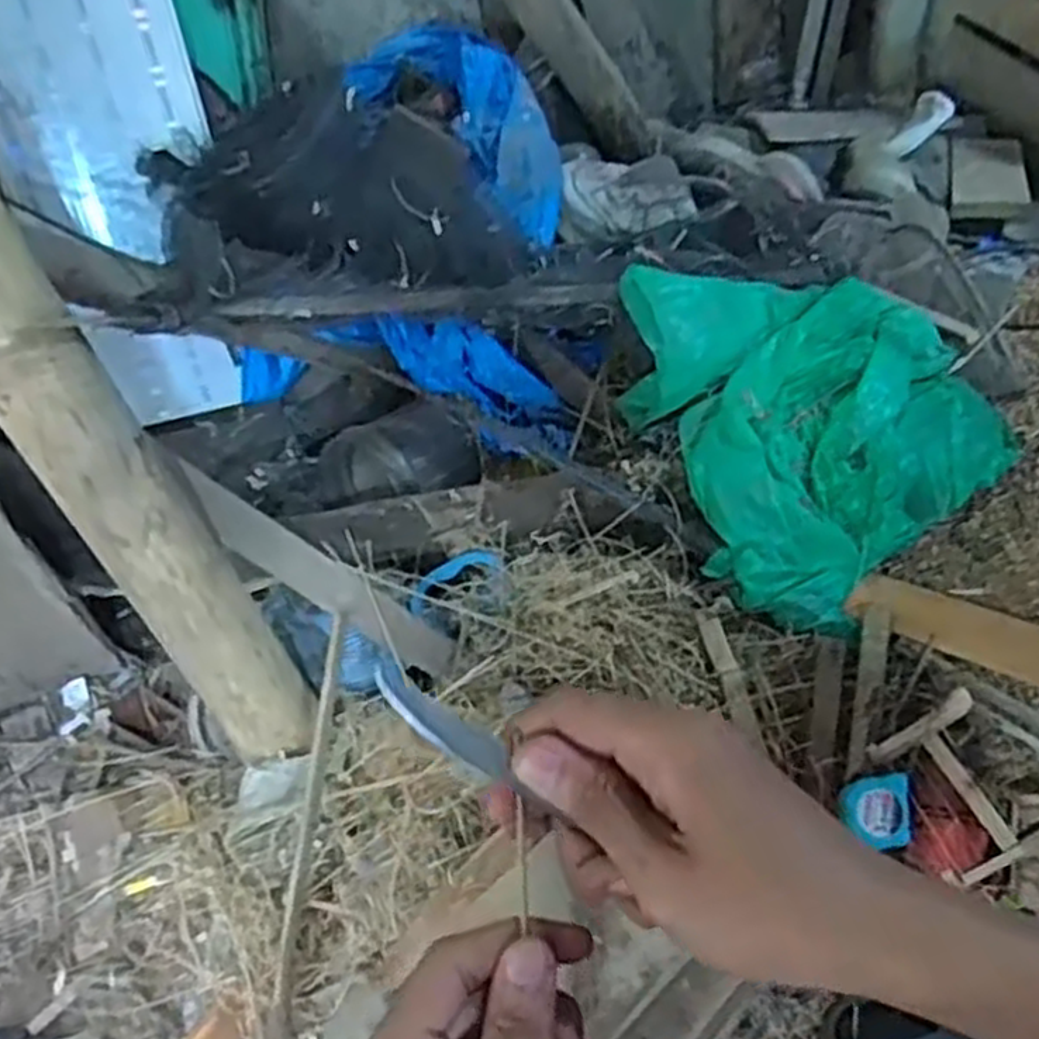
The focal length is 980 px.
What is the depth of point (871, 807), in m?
0.779
